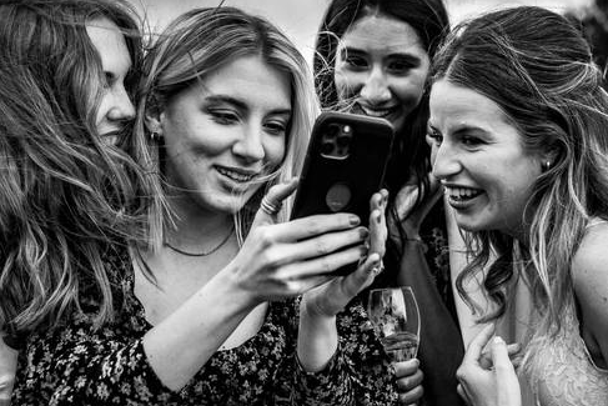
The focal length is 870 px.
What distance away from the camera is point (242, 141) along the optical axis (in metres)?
2.93

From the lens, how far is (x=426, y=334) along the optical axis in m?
3.41

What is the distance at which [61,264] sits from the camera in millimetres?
2713

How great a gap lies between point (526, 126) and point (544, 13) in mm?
614

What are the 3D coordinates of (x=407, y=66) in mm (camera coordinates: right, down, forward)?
(481, -632, 4058)

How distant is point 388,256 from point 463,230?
335mm

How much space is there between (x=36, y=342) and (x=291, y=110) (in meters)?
1.17

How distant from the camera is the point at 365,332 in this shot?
9.87 ft

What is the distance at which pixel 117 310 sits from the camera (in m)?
2.77

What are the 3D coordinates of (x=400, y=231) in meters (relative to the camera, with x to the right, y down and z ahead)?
(0.41, 0.12, 3.69)

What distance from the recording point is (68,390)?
96.6 inches

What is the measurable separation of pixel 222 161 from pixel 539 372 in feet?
4.46

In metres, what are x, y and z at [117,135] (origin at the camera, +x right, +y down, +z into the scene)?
(-0.65, -0.23, 3.04)

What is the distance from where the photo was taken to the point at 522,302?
12.1ft

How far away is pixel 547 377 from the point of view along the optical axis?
122 inches

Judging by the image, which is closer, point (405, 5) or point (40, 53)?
point (40, 53)

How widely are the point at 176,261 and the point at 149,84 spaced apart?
627 millimetres

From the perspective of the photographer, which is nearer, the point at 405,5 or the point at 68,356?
the point at 68,356

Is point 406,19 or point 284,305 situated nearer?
point 284,305

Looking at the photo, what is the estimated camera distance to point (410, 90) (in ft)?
13.3

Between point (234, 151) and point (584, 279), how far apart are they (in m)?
1.22

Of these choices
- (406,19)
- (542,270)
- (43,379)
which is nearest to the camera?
(43,379)

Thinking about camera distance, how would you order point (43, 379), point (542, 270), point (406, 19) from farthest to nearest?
point (406, 19) → point (542, 270) → point (43, 379)
